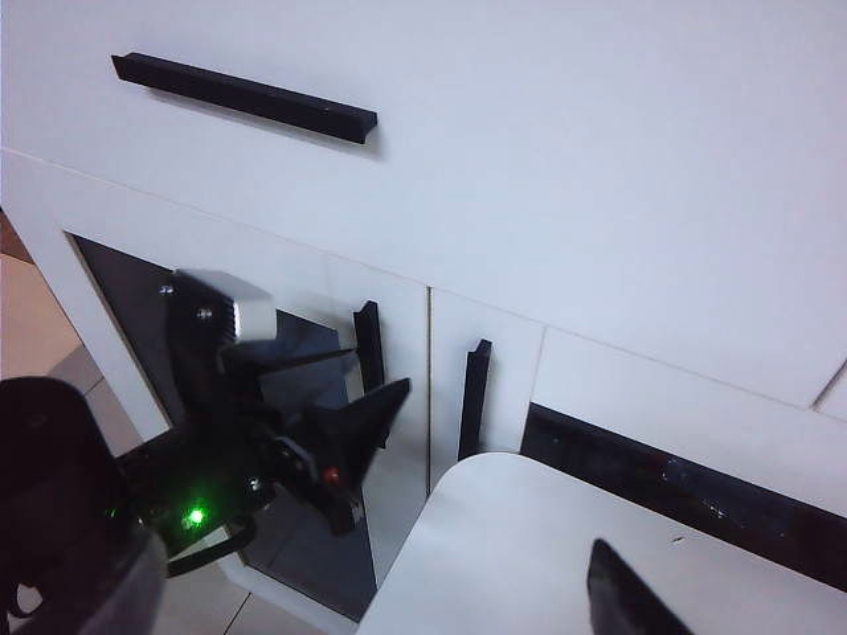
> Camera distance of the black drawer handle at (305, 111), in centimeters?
27.6 cm
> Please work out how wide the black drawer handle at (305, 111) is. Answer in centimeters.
1.5 cm
